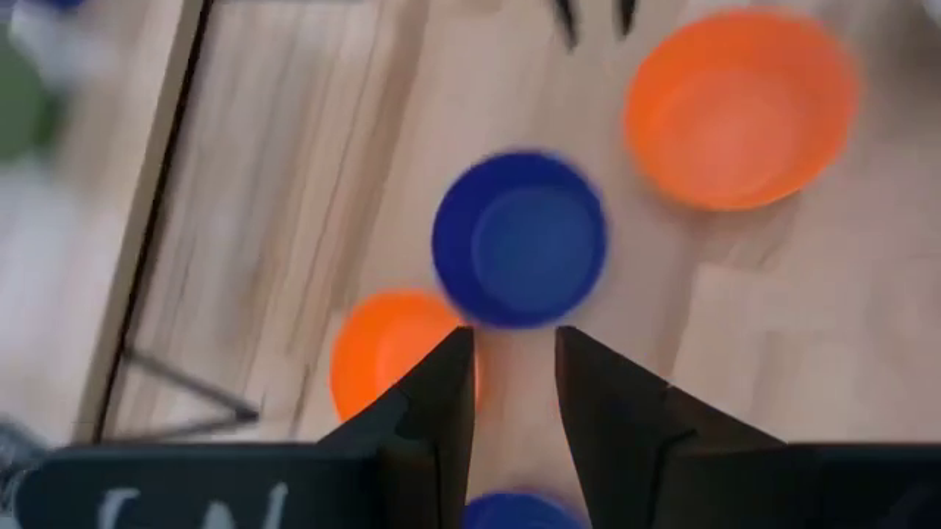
The vertical direction in the image that takes the gripper away from the orange bowl at (743, 93) is down.
For the blue bowl at (521, 229) to get to the orange bowl at (743, 93), it must be dragged across the image to the right.
Vertical direction in the photo, the orange bowl at (743, 93) to the blue bowl at (521, 229): down.
